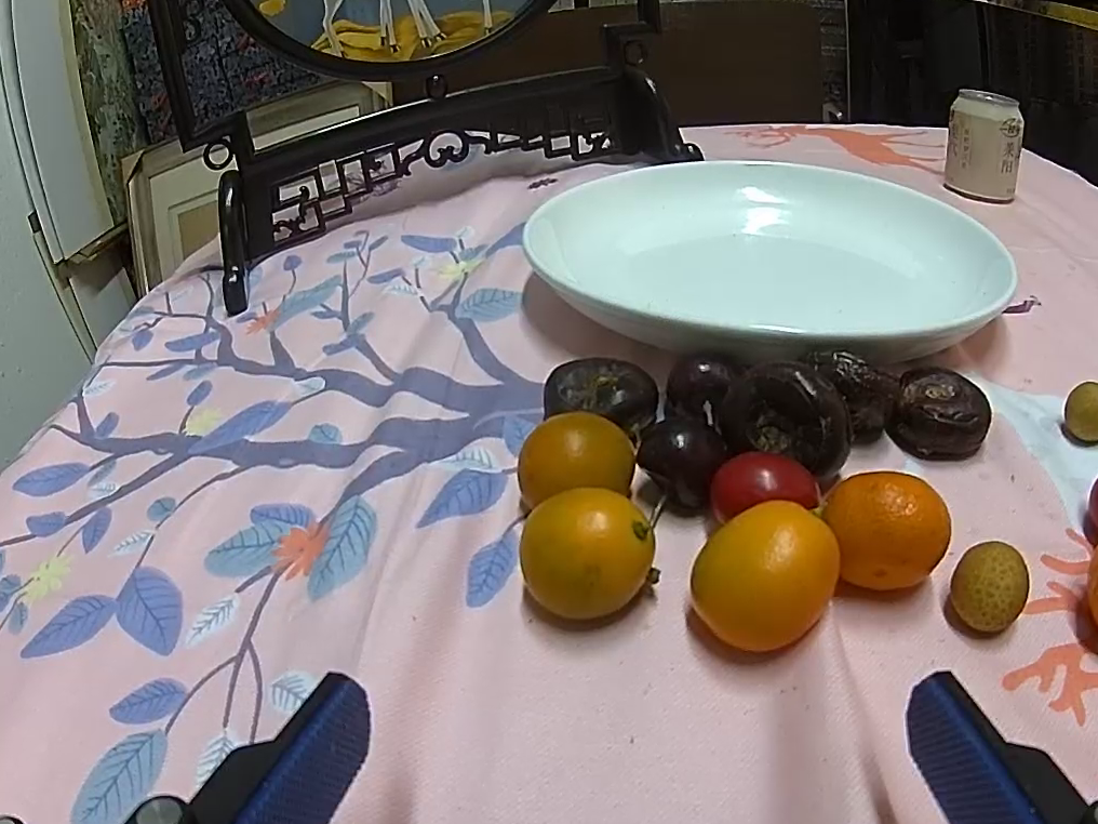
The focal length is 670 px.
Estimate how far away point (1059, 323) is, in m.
0.303
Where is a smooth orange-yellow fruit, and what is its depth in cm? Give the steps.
Location: (764, 579)
Edge pixels: (712, 631), (821, 521)
Size in pixels = sqrt((821 - 712)^2 + (631 - 521)^2) = 155 px
Physical size ≈ 3.9 cm
Distance = focal length * physical size / size in pixels = 670 * 3.9 / 155 = 16.9 cm
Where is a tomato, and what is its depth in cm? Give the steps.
Location: (752, 477)
Edge pixels: (710, 491), (812, 475)
Size in pixels = sqrt((812 - 710)^2 + (491 - 475)^2) = 103 px
Physical size ≈ 3.1 cm
Distance = focal length * physical size / size in pixels = 670 * 3.1 / 103 = 20.2 cm
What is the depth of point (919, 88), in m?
0.993
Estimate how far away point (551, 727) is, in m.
0.161
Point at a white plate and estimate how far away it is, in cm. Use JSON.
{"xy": [686, 257], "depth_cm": 35.7}
